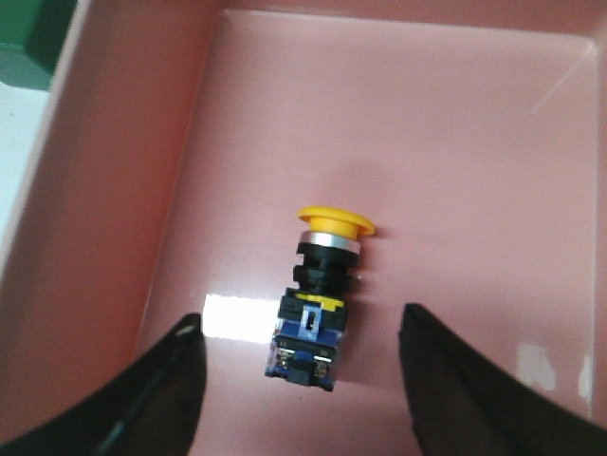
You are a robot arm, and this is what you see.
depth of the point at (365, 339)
I'd estimate 23.2 cm.
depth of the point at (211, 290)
I'd estimate 24.3 cm.
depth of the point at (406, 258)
I'd estimate 24.0 cm.
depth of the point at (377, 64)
I'd estimate 26.9 cm.
